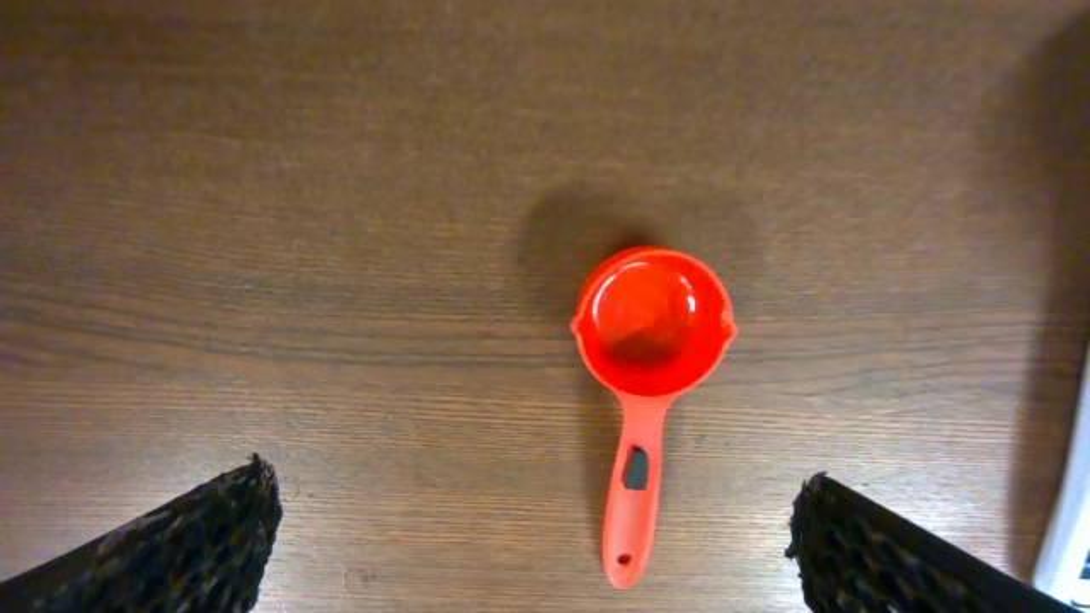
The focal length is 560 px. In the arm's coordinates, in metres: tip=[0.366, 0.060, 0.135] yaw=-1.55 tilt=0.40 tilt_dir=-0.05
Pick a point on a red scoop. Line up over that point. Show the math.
Red scoop: pixel (653, 326)
Going straight down, the gripper lands at: (534, 367)
Offset right in the picture ≈ 0.049 m
Offset up in the picture ≈ 0.018 m
Picture right, in the arm's axes = (cos(yaw), sin(yaw)) = (cos(-1.55), sin(-1.55)) = (0.021, -1.000)
Picture up, in the arm's axes = (-sin(yaw), cos(yaw)) = (1.000, 0.021)
Move = offset right × picture right + offset up × picture up = 0.049 × (0.021, -1.000) + 0.018 × (1.000, 0.021) = (0.019, -0.049) m
New position = tip + move = (0.366, 0.060) + (0.019, -0.049) = (0.385, 0.011) m
Length of the move = √(0.019² + (-0.049)²) = 0.053 m
Lined up before moving (within 0.02 m)? 0.053 ≥ 0.02, so no
